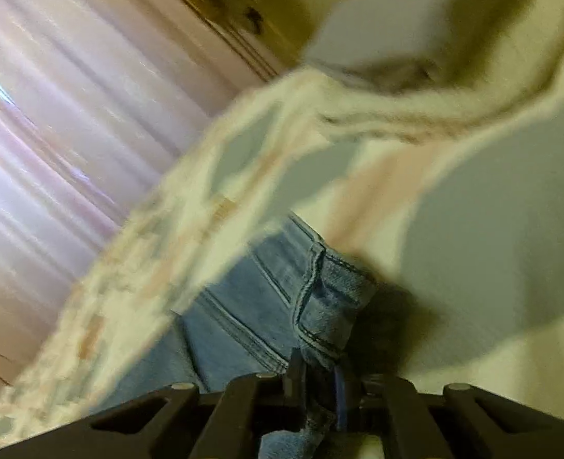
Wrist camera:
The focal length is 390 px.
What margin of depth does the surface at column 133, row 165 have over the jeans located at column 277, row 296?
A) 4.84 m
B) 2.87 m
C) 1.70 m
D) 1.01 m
C) 1.70 m
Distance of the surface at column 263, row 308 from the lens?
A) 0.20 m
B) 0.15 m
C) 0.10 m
A) 0.20 m
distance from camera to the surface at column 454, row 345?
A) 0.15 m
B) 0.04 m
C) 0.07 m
A) 0.15 m
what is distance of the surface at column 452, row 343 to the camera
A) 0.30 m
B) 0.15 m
B) 0.15 m
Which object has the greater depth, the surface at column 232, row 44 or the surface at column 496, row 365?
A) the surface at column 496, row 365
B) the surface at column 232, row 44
B) the surface at column 232, row 44
